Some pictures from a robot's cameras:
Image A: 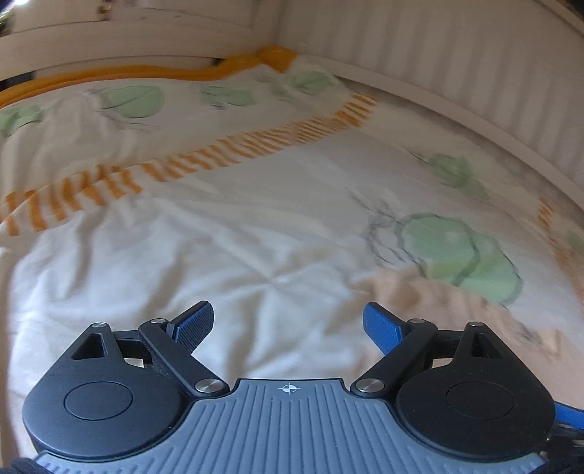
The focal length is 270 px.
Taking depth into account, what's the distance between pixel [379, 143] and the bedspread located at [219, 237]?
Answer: About 0.645 meters
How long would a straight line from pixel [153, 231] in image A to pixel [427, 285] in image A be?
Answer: About 0.287 meters
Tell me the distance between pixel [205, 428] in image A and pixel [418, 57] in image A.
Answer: About 1.214 meters
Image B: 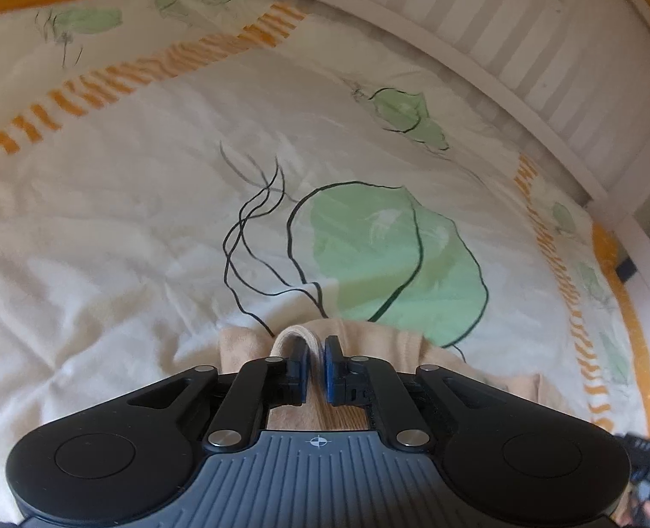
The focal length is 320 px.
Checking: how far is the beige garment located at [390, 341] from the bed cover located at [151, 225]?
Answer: About 0.200 meters
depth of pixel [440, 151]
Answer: About 0.634 meters
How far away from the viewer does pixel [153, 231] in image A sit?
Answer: About 0.234 meters
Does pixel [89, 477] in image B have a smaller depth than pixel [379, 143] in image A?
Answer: Yes
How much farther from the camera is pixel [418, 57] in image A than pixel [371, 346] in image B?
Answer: 0.577 meters
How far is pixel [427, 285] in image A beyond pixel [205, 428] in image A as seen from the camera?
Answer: About 0.223 meters
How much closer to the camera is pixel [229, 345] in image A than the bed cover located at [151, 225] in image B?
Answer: 0.041 meters
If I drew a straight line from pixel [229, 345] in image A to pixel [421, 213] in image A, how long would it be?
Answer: About 0.393 meters
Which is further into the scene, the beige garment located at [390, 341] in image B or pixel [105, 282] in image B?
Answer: The beige garment located at [390, 341] in image B
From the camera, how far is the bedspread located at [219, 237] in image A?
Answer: About 0.251 meters
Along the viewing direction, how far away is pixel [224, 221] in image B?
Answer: About 0.246 meters
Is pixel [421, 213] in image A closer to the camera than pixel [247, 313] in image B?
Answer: No
